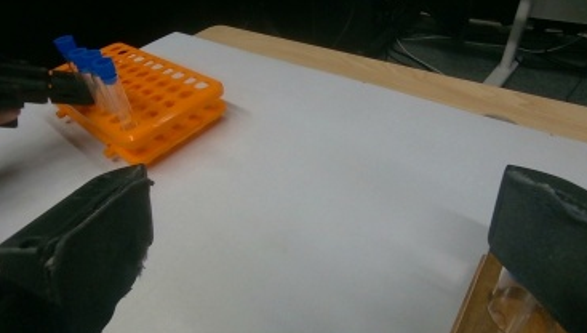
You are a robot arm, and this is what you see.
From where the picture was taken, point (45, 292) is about 54mm away.
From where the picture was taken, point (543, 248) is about 73mm away.
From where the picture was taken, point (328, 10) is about 1506mm away.
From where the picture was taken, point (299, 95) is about 427mm away.
